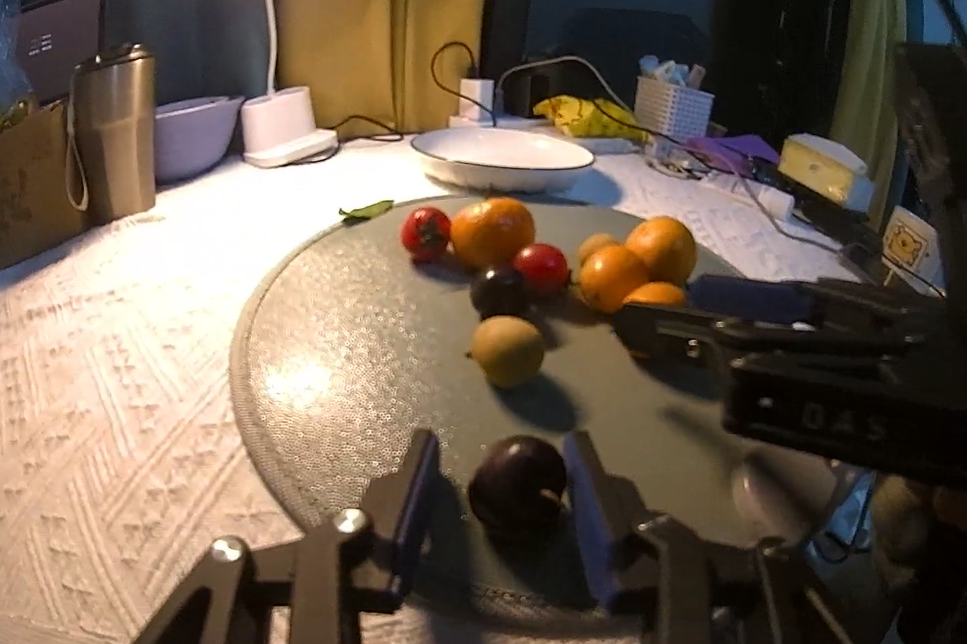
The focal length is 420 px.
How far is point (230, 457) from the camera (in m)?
0.12
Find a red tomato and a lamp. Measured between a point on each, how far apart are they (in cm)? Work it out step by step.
Red tomato: pixel (427, 230), depth ≈ 21.3 cm
Lamp: pixel (279, 122), depth ≈ 38.7 cm
Offset in the image plane ≈ 29.0 cm
Depth offset = 38.7 - 21.3 = 17.4 cm
Distance = √(offset in the image plane² + depth offset²) = √(29.0² + 17.4²) = 33.8 cm
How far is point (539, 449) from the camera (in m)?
0.11
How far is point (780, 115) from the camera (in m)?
0.81
